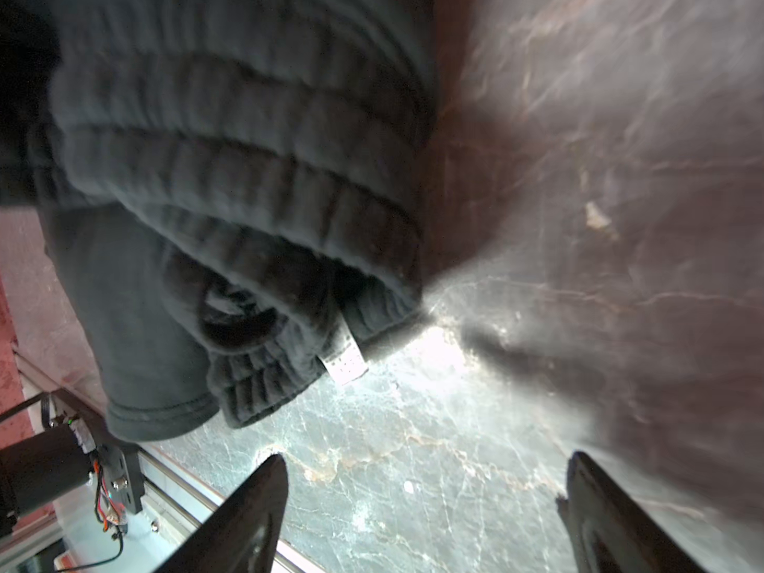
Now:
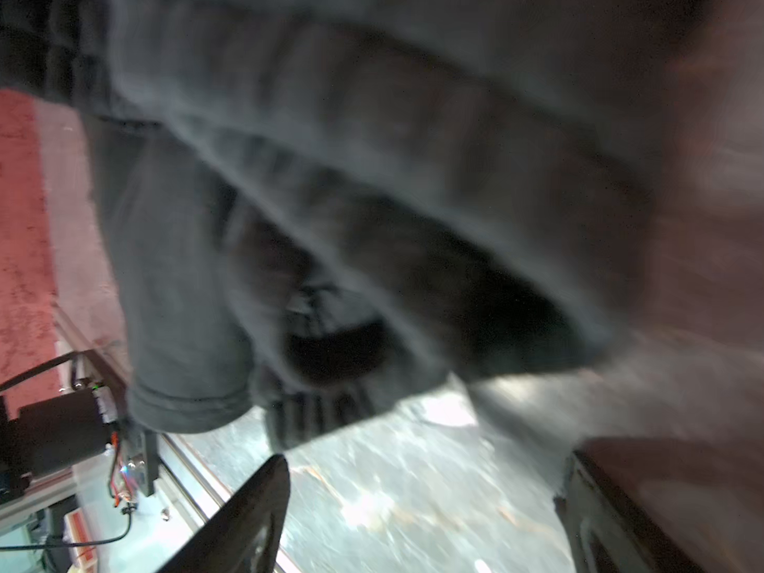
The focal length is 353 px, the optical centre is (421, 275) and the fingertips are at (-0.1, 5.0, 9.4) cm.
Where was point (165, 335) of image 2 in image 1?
[132, 357]
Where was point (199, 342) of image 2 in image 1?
[163, 357]
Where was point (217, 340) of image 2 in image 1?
[179, 352]
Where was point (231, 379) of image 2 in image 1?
[196, 384]
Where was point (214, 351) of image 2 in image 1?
[177, 362]
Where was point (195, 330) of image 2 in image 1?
[158, 348]
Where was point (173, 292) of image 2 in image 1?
[134, 319]
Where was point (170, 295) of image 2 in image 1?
[132, 322]
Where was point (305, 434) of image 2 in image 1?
[253, 407]
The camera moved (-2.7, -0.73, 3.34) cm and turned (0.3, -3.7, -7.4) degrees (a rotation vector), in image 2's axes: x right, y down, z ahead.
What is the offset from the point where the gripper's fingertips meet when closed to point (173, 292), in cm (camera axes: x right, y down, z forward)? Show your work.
Same point in image 1: (134, 319)
Lens distortion: small, but non-square pixels can throw off triangulation
Depth by eye: about 12.9 cm
Right of the camera = (x - centre x) * depth / focal length = (173 - 421) * 12.9 / 353 = -9.1 cm
Down from the camera = (y - centre y) * depth / focal length = (292 - 275) * 12.9 / 353 = 0.6 cm
From the fingertips = (right, down, depth) - fingertips = (-9.1, 0.6, 12.9) - (-0.1, 5.0, 9.4) = (-9.0, -4.4, 3.5) cm
Between the fingers? no
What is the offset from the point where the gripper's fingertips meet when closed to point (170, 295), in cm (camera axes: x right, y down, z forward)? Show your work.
Same point in image 1: (132, 322)
Lens distortion: small
With the camera's turn undone = (132, 322) rotated by (-0.3, 3.7, 7.4) degrees = (165, 287)
Shift in y = 287 - 295 = -8 px, too small to triangulate
Depth by eye: about 13.0 cm
Right of the camera = (x - centre x) * depth / focal length = (170 - 421) * 13.0 / 353 = -9.2 cm
Down from the camera = (y - centre y) * depth / focal length = (295 - 275) * 13.0 / 353 = 0.7 cm
From the fingertips = (right, down, depth) - fingertips = (-9.2, 0.7, 13.0) - (-0.1, 5.0, 9.4) = (-9.1, -4.3, 3.6) cm
Between the fingers? no
